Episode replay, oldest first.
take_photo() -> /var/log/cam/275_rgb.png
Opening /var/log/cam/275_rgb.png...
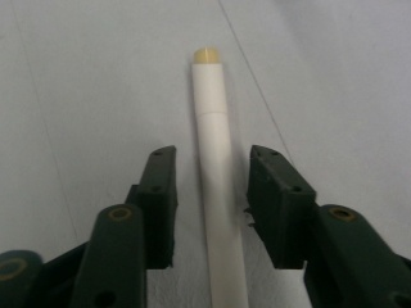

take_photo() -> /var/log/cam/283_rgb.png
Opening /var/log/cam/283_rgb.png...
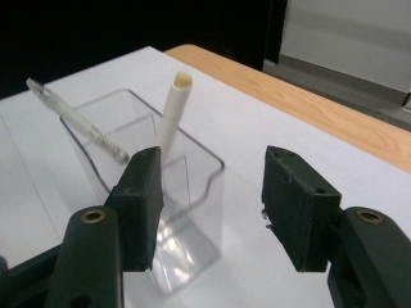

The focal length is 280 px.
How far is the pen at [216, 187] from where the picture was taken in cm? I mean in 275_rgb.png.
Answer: Maybe 10.6 cm.
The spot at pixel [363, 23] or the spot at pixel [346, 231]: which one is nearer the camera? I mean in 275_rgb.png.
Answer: Pretty sure it's the spot at pixel [346, 231].
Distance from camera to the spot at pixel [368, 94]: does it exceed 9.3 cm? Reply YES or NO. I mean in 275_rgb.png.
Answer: YES
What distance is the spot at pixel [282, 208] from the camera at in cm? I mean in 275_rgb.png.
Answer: 7.1 cm from the camera.
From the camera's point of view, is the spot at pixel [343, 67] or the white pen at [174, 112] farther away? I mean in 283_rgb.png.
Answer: The spot at pixel [343, 67] is more distant.
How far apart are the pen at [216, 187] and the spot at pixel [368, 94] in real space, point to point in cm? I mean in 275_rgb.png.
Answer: It's about 7.9 cm.
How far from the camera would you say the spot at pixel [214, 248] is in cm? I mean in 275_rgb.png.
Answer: 10.5 cm from the camera.
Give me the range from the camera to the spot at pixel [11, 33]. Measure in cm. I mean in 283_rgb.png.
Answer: Depth: 65.3 cm.
